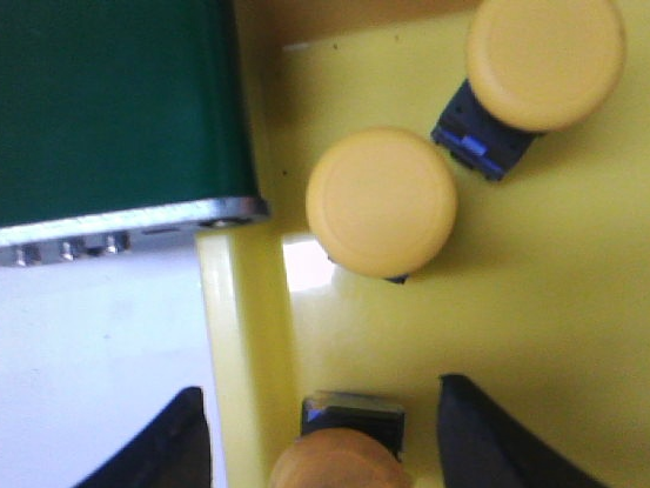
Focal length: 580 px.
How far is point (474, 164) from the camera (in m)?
0.200
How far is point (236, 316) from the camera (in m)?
0.201
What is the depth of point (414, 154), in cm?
14.9
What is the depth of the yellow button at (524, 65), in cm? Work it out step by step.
Physical size ≈ 3.8 cm
Edge pixels: (468, 65), (622, 65)
Apparent size = 622 - 468 = 154 px
Depth = focal length * physical size / apparent size = 580 * 3.8 / 154 = 14.3 cm
